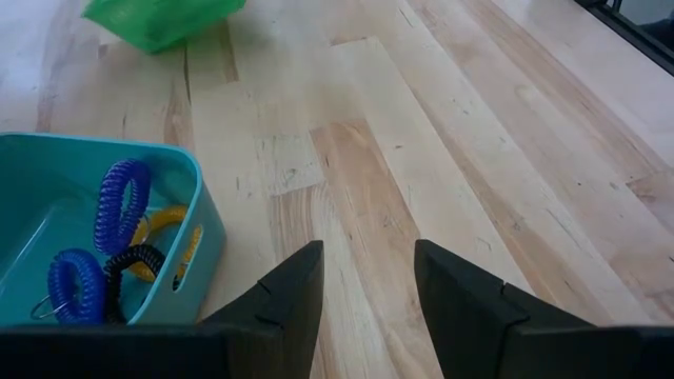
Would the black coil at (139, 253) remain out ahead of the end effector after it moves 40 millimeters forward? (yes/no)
yes
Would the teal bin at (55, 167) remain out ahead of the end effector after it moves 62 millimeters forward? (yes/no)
yes
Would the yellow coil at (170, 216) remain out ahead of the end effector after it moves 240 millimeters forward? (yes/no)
no
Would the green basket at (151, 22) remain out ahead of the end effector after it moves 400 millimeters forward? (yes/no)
no
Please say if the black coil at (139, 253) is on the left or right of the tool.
left
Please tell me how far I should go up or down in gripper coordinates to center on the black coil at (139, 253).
38 millimeters down
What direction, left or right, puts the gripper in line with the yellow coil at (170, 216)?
left
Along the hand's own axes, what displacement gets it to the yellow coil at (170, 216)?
118 millimeters to the left; 32 millimeters down; 100 millimeters forward
